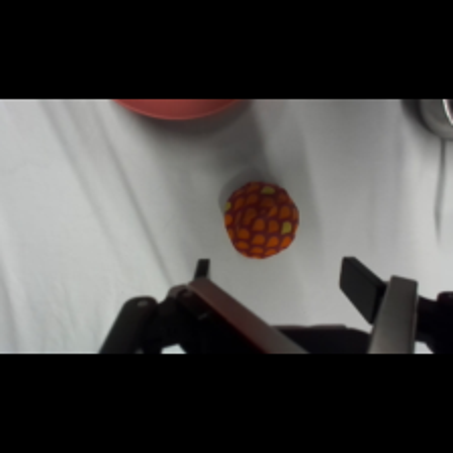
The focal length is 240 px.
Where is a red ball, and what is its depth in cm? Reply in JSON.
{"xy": [261, 219], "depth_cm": 21.6}
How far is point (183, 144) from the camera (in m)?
0.25
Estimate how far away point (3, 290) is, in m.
0.30
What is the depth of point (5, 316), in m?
0.31
